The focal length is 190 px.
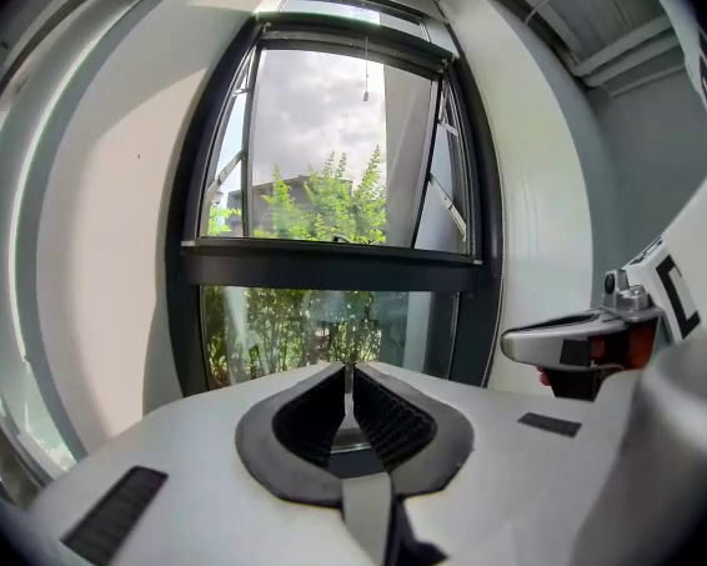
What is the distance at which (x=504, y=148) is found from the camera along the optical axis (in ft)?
1.206

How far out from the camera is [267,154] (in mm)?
531

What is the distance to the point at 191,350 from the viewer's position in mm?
355

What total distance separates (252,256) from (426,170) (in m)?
0.672

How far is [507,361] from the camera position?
1.323 ft

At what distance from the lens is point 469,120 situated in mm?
410

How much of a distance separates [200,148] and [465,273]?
0.687 metres

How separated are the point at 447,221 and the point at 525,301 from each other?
353 mm

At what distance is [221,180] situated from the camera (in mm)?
398

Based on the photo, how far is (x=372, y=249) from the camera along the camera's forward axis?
38.4cm

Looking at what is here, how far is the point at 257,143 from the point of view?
0.510 m

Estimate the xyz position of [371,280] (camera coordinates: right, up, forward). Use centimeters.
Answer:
(3.8, 0.5, 39.8)

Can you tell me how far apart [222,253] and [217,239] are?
1.13 inches

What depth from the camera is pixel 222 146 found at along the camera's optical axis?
393 mm

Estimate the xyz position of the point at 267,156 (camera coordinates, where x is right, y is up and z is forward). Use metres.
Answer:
(-0.295, 0.430, 0.536)

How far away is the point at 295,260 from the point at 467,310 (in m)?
0.502

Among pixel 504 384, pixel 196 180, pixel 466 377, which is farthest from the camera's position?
pixel 466 377

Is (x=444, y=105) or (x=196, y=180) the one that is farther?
(x=444, y=105)

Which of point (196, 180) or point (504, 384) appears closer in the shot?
point (196, 180)

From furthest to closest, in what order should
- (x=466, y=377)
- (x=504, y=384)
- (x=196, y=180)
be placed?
1. (x=466, y=377)
2. (x=504, y=384)
3. (x=196, y=180)

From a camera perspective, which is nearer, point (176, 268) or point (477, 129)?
point (176, 268)

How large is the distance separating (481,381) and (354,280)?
47.3cm

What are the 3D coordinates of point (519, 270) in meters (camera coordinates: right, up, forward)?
(0.413, 0.025, 0.385)
